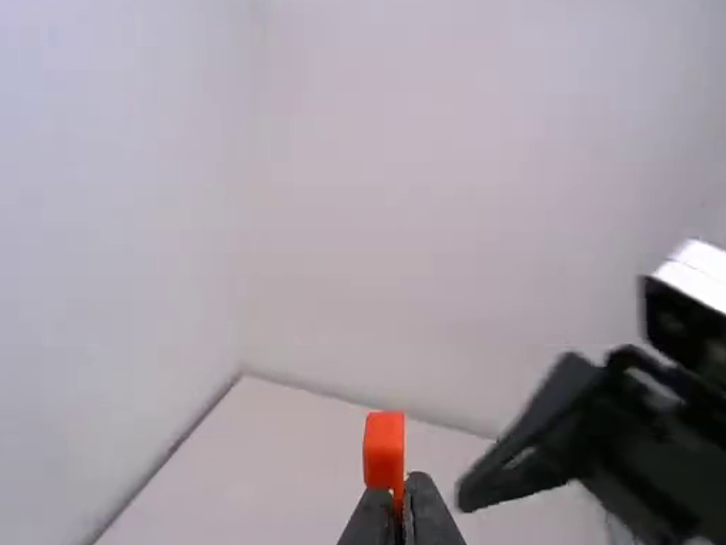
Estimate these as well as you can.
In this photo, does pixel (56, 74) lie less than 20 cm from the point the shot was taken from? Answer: no
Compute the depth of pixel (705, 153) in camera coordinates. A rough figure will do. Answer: approx. 79 cm
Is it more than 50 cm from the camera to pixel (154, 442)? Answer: yes
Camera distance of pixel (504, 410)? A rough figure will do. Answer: approx. 99 cm
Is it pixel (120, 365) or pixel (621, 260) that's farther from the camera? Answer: pixel (621, 260)
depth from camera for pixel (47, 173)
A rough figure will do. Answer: approx. 52 cm
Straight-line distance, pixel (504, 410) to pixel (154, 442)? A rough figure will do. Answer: approx. 59 cm
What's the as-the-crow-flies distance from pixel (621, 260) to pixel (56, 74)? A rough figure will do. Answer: approx. 78 cm
